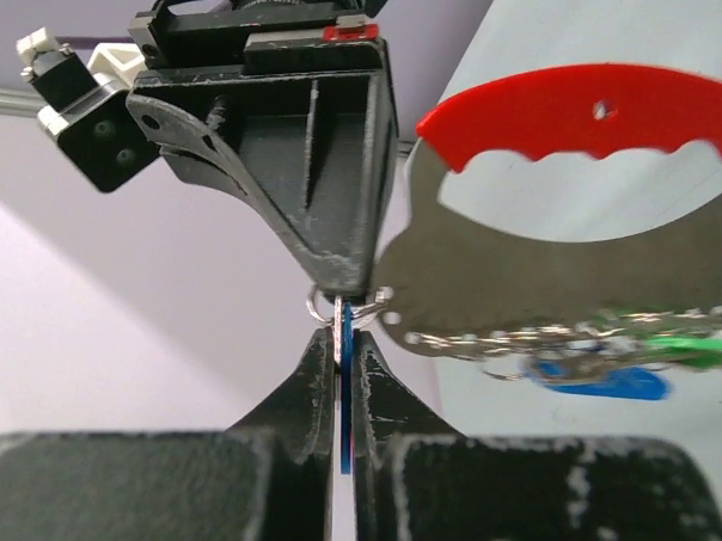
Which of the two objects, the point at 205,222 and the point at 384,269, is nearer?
the point at 384,269

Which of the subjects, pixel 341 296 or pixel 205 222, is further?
pixel 205 222

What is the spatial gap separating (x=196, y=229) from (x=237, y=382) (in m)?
0.263

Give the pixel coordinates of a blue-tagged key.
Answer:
(347, 406)

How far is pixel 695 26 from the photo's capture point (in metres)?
0.416

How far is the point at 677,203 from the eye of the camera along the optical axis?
1.385ft

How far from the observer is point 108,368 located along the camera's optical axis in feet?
2.305

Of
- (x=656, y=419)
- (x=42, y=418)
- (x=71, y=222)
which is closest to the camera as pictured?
(x=656, y=419)

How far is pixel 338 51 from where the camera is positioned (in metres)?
0.178

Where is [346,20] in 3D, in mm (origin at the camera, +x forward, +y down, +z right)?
(181, -88, -5)

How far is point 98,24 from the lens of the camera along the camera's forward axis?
75.0 cm

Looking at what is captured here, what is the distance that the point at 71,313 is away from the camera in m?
0.720

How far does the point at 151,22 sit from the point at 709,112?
191 mm

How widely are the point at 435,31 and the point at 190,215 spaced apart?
0.492 meters

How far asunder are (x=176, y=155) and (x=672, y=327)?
20.0 centimetres

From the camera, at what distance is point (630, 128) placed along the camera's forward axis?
0.162 m

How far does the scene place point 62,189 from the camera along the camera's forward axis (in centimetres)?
80.3

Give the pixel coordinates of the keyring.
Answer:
(585, 269)

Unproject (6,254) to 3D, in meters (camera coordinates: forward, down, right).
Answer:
(0.731, -0.022, -0.514)
